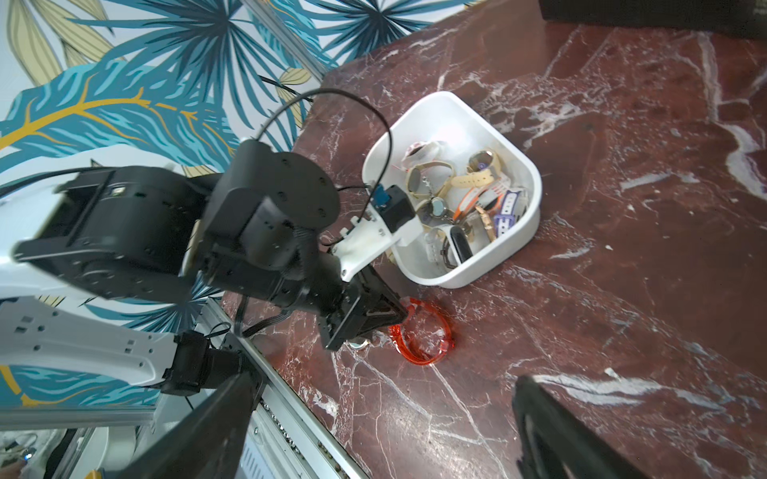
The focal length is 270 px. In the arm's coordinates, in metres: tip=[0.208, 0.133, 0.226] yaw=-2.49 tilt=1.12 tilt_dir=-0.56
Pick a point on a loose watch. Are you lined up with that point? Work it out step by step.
Loose watch: pixel (414, 358)
Spot straight below the gripper: (517, 403)
Offset right in the image ≈ -0.101 m
Offset up in the image ≈ 0.043 m
Image right, in the arm's axes = (cos(yaw), sin(yaw)) = (cos(-2.49), sin(-2.49)) = (-0.795, -0.606)
Image up, in the arm's axes = (-sin(yaw), cos(yaw)) = (0.606, -0.795)
Move = offset right × image right + offset up × image up = -0.101 × (-0.795, -0.606) + 0.043 × (0.606, -0.795) = (0.106, 0.027) m
Target = tip + move = (0.208, 0.133) + (0.106, 0.027) = (0.314, 0.160) m
Distance to move = √(0.106² + 0.027²) = 0.109 m
Lined up (within 0.02 m)? 0.109 ≥ 0.02, so no
